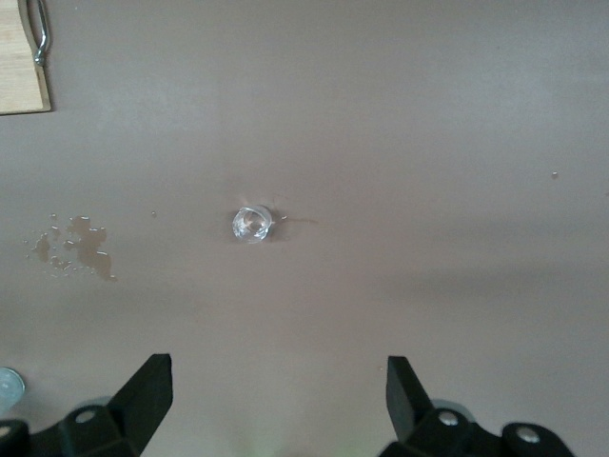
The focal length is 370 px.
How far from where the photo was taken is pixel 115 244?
22.86 inches

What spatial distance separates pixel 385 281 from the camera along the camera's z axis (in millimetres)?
573

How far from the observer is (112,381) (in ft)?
2.087

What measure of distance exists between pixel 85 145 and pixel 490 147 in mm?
596

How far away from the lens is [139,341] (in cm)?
61.7

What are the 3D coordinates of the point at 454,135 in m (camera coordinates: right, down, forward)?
(0.210, -0.134, 0.521)

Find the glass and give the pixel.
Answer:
(251, 225)

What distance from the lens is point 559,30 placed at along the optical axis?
486 mm

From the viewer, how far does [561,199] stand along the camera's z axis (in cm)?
53.4

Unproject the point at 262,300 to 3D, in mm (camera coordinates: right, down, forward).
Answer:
(-72, 112, 590)

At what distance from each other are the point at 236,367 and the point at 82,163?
406 mm

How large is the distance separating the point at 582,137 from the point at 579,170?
46 mm

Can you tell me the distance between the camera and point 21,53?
508 mm

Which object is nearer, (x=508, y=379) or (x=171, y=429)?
(x=508, y=379)

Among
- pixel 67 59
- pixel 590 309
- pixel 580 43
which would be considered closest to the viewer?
pixel 580 43

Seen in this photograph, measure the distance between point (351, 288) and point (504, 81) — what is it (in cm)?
36.6

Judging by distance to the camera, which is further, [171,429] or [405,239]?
[171,429]

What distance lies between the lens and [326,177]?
0.543m
